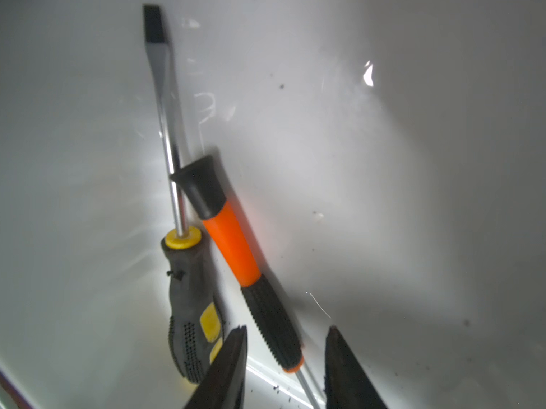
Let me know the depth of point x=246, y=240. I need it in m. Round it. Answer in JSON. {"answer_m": 0.11}
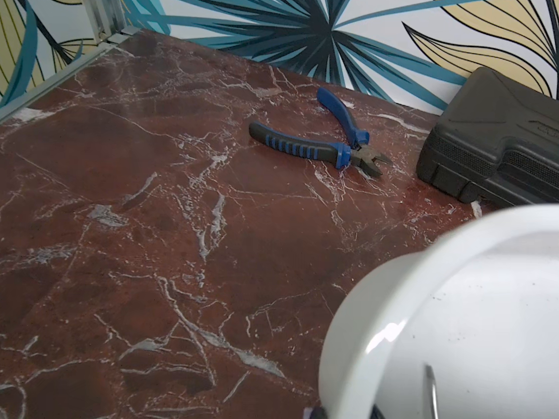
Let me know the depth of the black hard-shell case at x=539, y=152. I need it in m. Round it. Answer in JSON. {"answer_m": 0.29}
